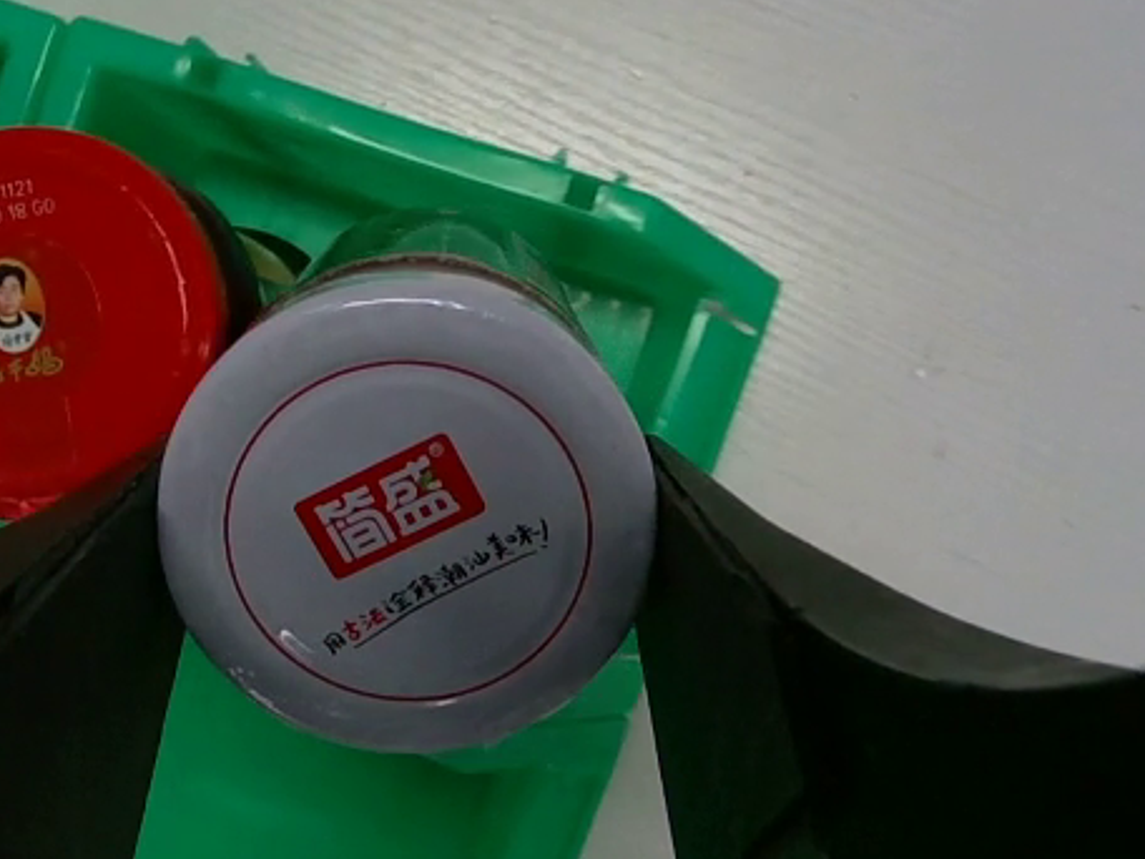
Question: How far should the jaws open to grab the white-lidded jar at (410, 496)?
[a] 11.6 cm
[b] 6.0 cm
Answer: b

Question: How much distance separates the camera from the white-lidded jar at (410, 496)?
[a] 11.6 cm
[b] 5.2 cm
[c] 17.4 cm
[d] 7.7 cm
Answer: a

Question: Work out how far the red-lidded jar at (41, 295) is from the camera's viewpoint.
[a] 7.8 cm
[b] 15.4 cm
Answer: b

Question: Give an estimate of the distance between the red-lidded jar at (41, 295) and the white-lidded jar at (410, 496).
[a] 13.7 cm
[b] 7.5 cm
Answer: b

